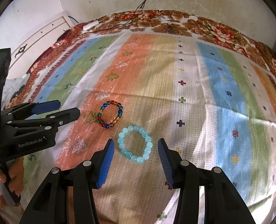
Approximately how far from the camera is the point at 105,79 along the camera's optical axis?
304mm

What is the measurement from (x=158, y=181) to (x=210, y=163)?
0.325ft

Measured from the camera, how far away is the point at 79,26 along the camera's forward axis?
684 mm

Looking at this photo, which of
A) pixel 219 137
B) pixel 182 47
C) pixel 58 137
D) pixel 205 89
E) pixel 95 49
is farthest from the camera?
pixel 95 49

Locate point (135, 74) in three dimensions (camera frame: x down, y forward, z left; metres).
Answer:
(-0.103, 0.299, 0.007)

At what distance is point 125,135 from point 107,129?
4.1cm

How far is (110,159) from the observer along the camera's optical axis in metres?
0.100

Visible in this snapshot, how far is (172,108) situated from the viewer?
22.7 cm

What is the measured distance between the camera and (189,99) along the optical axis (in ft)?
0.766

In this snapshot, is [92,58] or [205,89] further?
[92,58]

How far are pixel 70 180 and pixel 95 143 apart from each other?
15.1cm

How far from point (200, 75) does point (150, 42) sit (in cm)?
25.6

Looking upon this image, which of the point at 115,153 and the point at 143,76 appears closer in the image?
the point at 115,153

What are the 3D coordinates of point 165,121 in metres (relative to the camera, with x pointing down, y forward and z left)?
(0.017, 0.216, -0.054)

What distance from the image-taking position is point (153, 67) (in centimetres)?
30.8

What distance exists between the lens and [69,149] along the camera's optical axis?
7.84 inches

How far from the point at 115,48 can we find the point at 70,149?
0.401 meters

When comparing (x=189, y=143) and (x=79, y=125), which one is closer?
(x=189, y=143)

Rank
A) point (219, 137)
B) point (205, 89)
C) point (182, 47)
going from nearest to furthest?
point (219, 137) < point (205, 89) < point (182, 47)

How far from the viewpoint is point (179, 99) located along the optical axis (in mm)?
237

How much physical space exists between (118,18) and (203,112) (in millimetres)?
900

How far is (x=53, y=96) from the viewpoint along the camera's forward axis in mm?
295

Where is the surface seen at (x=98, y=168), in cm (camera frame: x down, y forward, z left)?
(4.1, 7.1, 2.9)
